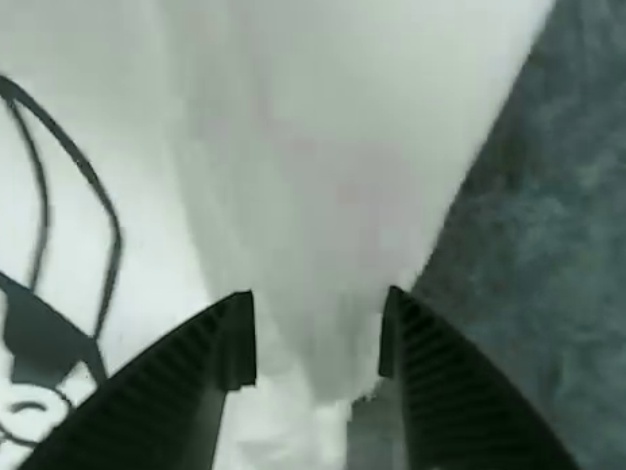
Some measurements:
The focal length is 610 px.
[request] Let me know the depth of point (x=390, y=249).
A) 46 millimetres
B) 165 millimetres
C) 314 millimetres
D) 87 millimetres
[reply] B)
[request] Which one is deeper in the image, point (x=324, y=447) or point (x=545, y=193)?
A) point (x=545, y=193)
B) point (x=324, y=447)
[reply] B)
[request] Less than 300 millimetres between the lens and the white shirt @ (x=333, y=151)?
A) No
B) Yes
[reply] B)
